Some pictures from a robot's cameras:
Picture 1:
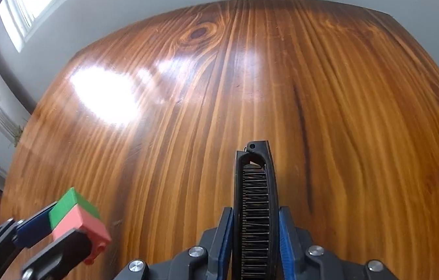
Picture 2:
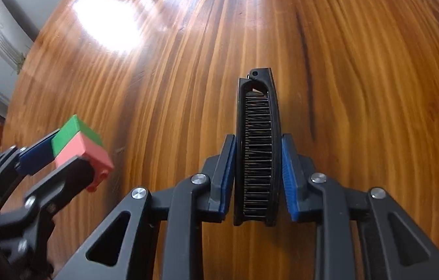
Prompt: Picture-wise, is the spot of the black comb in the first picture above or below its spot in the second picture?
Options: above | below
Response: below

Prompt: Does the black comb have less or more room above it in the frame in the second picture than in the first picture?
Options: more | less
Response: less

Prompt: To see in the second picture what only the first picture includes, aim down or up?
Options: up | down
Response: up

